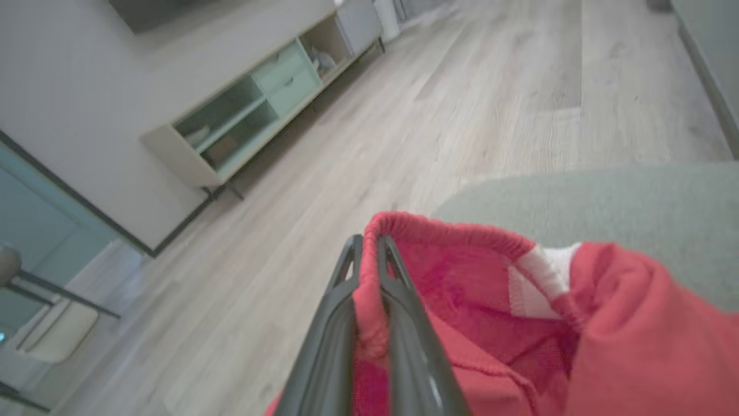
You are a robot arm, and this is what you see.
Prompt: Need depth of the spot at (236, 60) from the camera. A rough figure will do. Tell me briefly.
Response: About 1.8 m from the camera.

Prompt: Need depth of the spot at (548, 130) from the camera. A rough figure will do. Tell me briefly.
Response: About 0.9 m from the camera.

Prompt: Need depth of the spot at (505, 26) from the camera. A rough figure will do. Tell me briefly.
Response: About 1.7 m from the camera.

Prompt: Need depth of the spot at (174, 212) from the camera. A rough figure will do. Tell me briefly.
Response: About 1.6 m from the camera.

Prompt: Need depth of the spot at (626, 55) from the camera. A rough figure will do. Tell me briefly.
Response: About 0.9 m from the camera.

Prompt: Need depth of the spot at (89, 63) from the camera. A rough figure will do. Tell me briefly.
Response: About 1.3 m from the camera.

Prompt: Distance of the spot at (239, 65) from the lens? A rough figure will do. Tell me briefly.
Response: Approximately 1.8 m.

